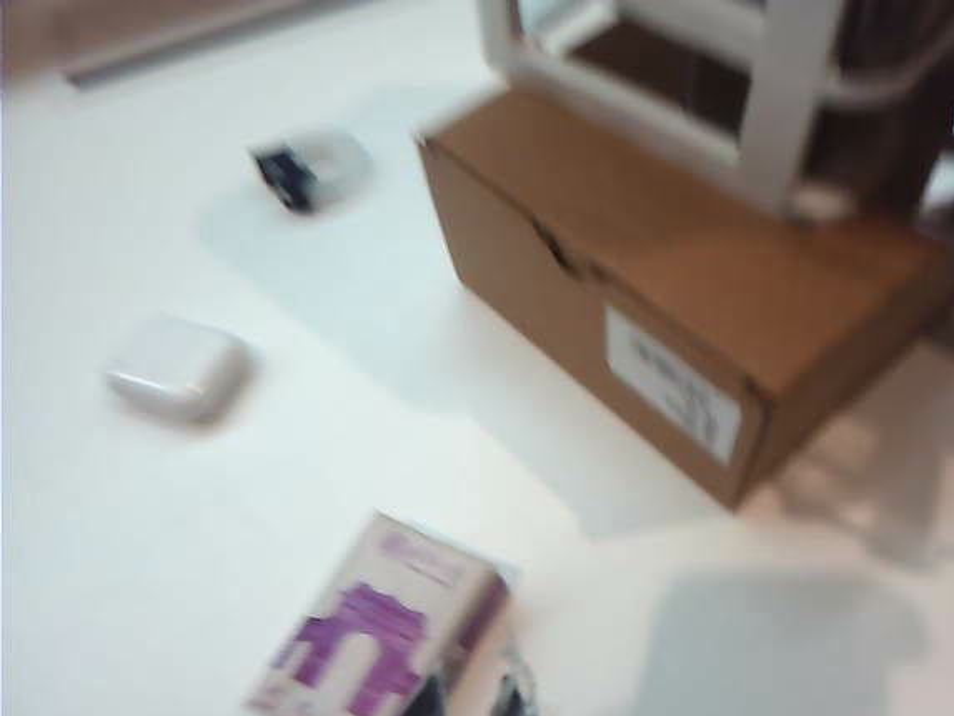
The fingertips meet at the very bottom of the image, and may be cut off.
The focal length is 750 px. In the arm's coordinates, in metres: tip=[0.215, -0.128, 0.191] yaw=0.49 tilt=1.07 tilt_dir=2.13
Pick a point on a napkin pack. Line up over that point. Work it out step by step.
Napkin pack: at (375, 635)
Where the gripper would land: below the picture
Error right in the picture ≈ -0.064 m
Error up in the picture ≈ 0.048 m
Picture right, in the arm's axes = (cos(yaw), sin(yaw)) = (cos(0.49), sin(0.49)) = (0.882, 0.471)
Picture up, in the arm's axes = (-sin(yaw), cos(yaw)) = (-0.471, 0.882)
Move = error right * picture right + error up * picture up = -0.064 * (0.882, 0.471) + 0.048 * (-0.471, 0.882) = (-0.079, 0.012) m
Goal = tip + move = (0.215, -0.128) + (-0.079, 0.012) = (0.136, -0.116) m
Distance to move = sqrt((-0.079)^2 + 0.012^2) = 0.080 m
Lined up already (within 0.02 m)? 0.080 >= 0.02, so no
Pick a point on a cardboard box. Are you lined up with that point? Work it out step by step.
Cardboard box: at (668, 302)
Where the gripper would land: below the picture
Error right in the picture ≈ 0.034 m
Error up in the picture ≈ 0.135 m
Picture right, in the arm's axes = (cos(yaw), sin(yaw)) = (cos(0.49), sin(0.49)) = (0.882, 0.471)
Picture up, in the arm's axes = (-sin(yaw), cos(yaw)) = (-0.471, 0.882)
Move = error right * picture right + error up * picture up = 0.034 * (0.882, 0.471) + 0.135 * (-0.471, 0.882) = (-0.034, 0.135) m
Goal = tip + move = (0.215, -0.128) + (-0.034, 0.135) = (0.181, 0.007) m
Distance to move = sqrt((-0.034)^2 + 0.135^2) = 0.139 m
Lined up (within 0.02 m)? 0.139 >= 0.02, so no
